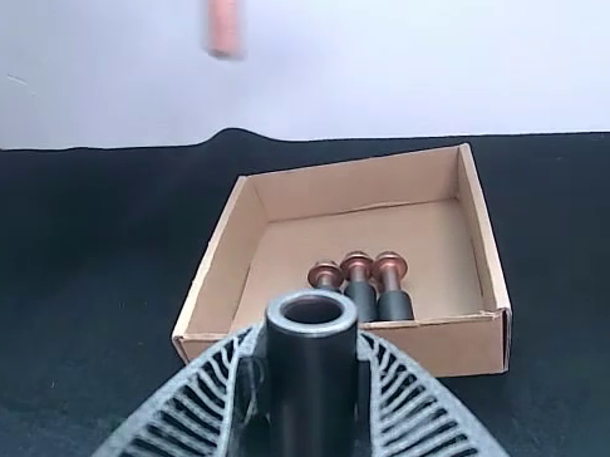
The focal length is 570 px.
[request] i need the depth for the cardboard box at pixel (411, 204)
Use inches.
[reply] about 15.1 in
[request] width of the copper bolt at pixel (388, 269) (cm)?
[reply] about 1.8 cm
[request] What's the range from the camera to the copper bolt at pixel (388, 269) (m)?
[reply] about 0.317 m
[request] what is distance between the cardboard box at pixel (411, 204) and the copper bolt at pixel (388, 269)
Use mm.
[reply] about 82 mm
